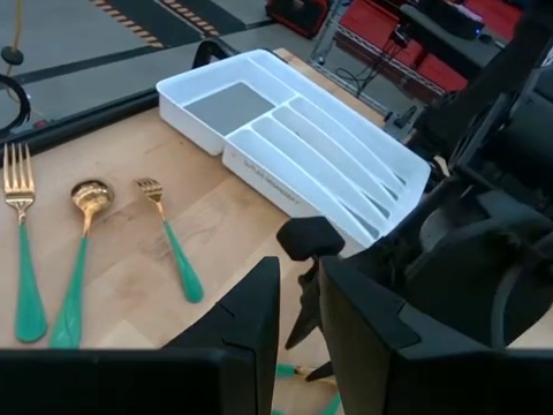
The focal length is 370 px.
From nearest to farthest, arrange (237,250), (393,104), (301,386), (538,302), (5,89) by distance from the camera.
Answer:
(538,302), (301,386), (237,250), (5,89), (393,104)

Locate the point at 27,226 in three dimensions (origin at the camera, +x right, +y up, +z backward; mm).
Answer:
(-238, -18, -347)

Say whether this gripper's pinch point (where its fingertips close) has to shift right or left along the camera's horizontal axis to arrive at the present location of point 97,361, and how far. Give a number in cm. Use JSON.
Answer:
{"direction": "left", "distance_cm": 2.4}

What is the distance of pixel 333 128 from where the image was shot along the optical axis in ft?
2.08

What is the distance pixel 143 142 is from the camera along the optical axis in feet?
1.59

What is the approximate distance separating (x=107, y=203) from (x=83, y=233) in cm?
4.6

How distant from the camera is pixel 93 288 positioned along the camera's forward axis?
1.099 ft

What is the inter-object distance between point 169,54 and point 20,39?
0.78 metres

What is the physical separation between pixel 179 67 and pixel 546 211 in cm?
228.8

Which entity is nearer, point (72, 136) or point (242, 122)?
point (72, 136)

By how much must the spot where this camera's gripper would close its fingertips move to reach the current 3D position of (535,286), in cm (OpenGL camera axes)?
(11.6, -1.8, -7.0)

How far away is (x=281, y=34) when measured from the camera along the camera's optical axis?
126.03 inches

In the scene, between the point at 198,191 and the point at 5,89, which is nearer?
the point at 198,191

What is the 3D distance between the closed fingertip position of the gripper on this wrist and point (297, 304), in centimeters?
32.1

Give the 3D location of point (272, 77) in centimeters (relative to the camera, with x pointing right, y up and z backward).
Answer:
(-0.8, 23.5, -68.0)

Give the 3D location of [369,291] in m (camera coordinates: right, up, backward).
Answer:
(0.020, -0.018, -0.081)

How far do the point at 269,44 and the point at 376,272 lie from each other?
9.839 feet

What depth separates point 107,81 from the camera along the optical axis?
186.6 centimetres

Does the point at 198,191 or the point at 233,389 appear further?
the point at 198,191

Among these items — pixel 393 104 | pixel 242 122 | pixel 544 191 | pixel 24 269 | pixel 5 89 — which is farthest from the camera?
pixel 393 104

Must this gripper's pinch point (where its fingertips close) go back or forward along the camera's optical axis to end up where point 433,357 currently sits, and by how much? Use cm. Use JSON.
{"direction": "back", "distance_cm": 6.0}

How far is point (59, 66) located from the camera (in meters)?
1.80

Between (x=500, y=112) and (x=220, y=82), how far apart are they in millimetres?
488

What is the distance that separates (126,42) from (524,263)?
245.3 centimetres

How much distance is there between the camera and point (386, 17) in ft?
7.50

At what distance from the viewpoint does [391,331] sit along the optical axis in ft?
0.21

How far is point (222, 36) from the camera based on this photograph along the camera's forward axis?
2.74m
